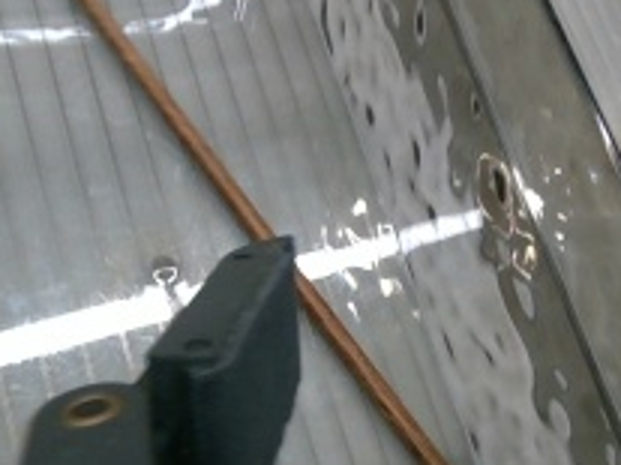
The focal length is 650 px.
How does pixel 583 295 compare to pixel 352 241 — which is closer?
pixel 583 295

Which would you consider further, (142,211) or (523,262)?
(142,211)

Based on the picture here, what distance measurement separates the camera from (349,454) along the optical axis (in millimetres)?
195

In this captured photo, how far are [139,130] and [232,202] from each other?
3.7 cm

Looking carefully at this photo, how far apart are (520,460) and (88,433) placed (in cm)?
14.2

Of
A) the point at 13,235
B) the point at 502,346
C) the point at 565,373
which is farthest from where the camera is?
the point at 13,235

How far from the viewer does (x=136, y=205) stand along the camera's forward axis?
0.206m

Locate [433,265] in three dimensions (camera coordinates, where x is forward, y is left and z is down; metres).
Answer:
(0.198, -0.038, 0.010)

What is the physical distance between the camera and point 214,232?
209 millimetres

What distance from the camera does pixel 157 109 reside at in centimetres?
21.9

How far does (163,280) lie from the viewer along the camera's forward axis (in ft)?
0.658

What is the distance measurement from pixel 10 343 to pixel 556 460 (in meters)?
0.147

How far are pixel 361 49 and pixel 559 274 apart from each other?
106 millimetres

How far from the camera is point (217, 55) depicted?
0.756ft

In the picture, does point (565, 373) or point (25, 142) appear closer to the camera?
point (565, 373)

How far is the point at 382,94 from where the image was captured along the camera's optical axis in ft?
0.681

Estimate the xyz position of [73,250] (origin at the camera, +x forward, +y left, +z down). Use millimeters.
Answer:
(198, 66, 5)

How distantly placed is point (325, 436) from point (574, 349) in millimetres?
83

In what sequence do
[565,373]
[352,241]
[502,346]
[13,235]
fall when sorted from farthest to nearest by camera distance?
1. [352,241]
2. [13,235]
3. [502,346]
4. [565,373]

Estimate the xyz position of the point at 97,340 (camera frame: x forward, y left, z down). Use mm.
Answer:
(191, 58, 30)

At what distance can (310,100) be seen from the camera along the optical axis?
232mm

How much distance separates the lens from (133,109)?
0.711 ft
